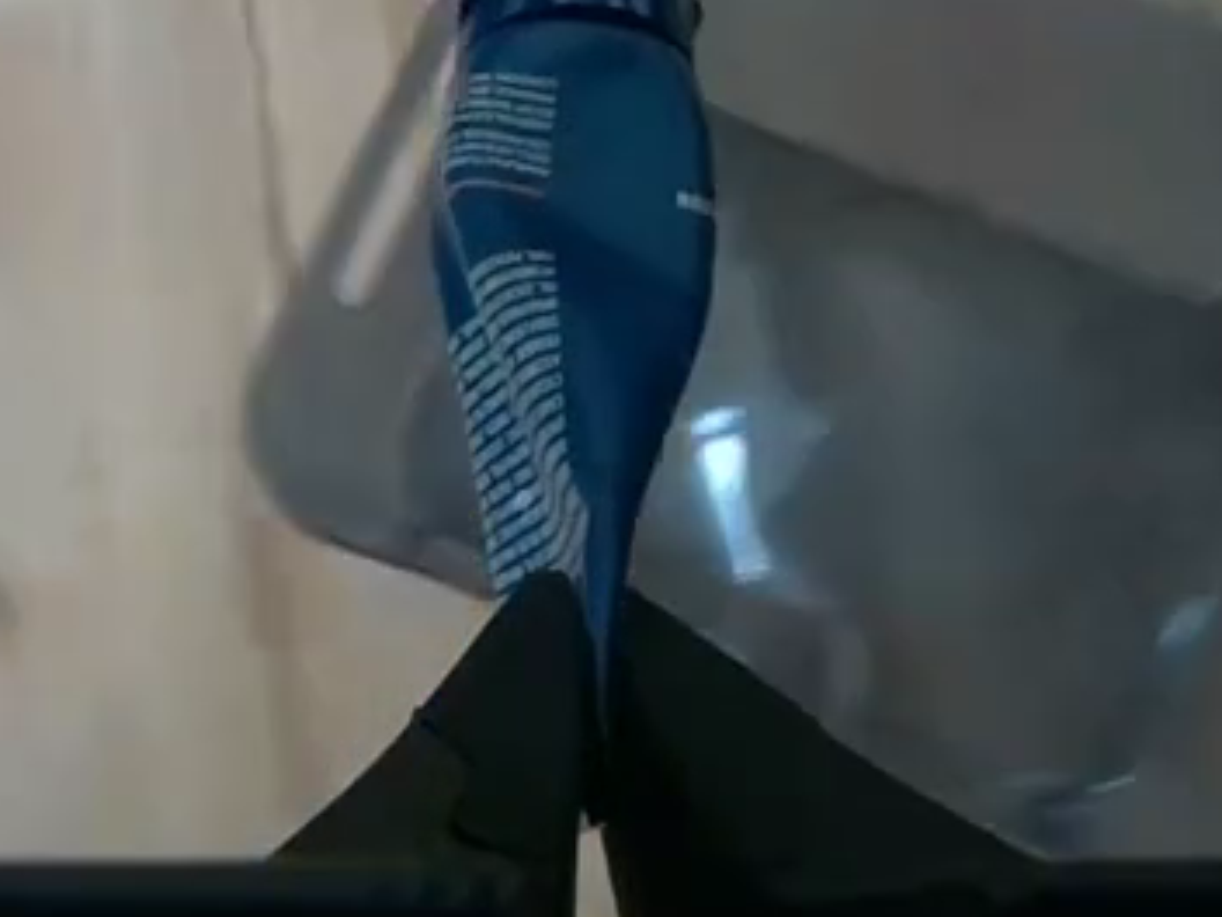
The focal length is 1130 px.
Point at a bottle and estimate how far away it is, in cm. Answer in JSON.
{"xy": [574, 234], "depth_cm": 11.1}
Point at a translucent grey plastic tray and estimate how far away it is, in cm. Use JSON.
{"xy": [1060, 456], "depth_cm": 24.9}
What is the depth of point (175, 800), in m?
0.258
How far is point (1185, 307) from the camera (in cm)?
25.1
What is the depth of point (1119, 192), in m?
0.258
